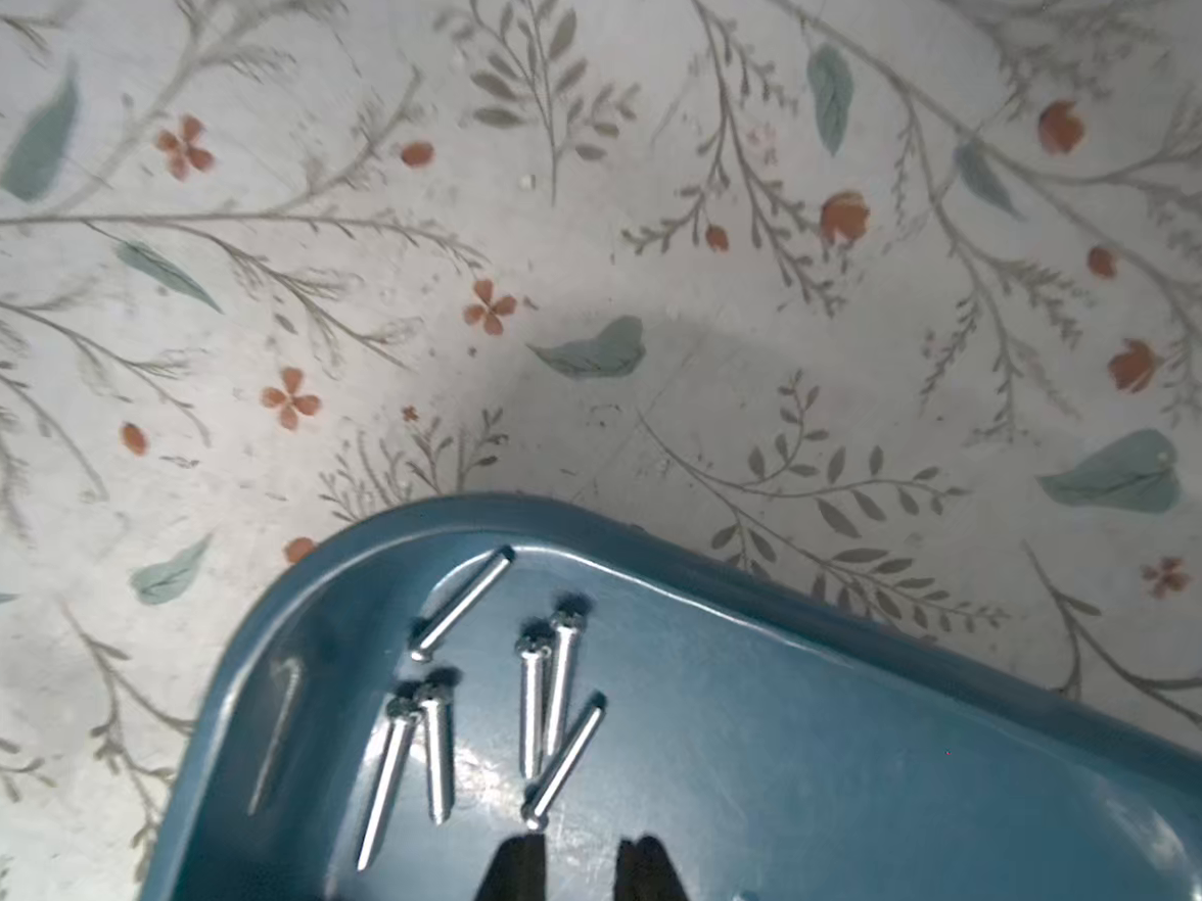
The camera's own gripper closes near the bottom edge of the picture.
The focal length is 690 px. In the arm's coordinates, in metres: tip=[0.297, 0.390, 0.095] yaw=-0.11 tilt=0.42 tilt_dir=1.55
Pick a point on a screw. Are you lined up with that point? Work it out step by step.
Screw: pixel (538, 649)
Going straight down, the gripper lands at: (608, 683)
Gap right in the picture: about -0.018 m
Gap up in the picture: about 0.009 m
Picture right, in the arm's axes = (cos(yaw), sin(yaw)) = (cos(-0.11), sin(-0.11)) = (0.994, -0.110)
Picture up, in the arm's axes = (-sin(yaw), cos(yaw)) = (0.110, 0.994)
Move = gap right * picture right + gap up * picture up = -0.018 * (0.994, -0.110) + 0.009 * (0.110, 0.994) = (-0.017, 0.011) m
New position = tip + move = (0.297, 0.390) + (-0.017, 0.011) = (0.280, 0.401) m
Length of the move = sqrt((-0.017)^2 + 0.011^2) = 0.02025 m
Lined up (within 0.02 m)? 0.02025 >= 0.02, so no
